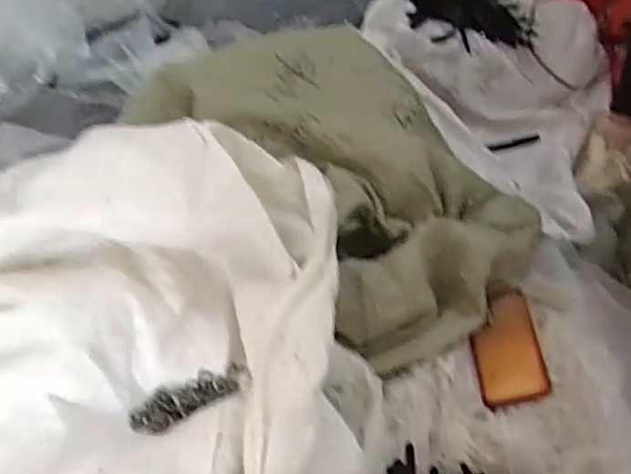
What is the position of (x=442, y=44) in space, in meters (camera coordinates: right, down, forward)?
(0.251, -0.380, 1.187)

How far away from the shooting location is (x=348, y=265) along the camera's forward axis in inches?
28.45

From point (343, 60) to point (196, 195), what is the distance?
0.37 m

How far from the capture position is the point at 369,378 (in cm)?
72.4

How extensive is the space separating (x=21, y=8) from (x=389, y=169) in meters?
0.80

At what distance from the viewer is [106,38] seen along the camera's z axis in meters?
1.13

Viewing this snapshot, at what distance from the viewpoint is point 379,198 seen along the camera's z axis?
0.77 meters

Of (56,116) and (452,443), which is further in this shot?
(56,116)

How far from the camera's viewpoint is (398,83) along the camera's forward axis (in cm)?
88.4

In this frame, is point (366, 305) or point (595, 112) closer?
point (366, 305)

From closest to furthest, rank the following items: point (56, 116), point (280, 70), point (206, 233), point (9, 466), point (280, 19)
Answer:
point (9, 466) < point (206, 233) < point (280, 70) < point (56, 116) < point (280, 19)

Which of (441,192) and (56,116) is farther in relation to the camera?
(56,116)

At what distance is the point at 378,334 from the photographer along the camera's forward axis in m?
0.71

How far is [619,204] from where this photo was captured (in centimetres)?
98.8

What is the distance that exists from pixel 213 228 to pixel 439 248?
10.47 inches

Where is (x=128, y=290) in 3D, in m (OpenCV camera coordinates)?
(-0.213, 0.061, 0.684)

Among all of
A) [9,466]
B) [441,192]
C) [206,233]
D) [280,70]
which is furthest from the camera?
[280,70]

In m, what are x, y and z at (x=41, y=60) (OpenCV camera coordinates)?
(-0.479, -0.308, 1.053)

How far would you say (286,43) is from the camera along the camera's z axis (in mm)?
926

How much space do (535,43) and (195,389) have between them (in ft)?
3.26

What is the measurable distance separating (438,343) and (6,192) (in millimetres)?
569

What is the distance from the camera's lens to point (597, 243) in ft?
3.08

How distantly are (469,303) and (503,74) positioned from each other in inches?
27.14
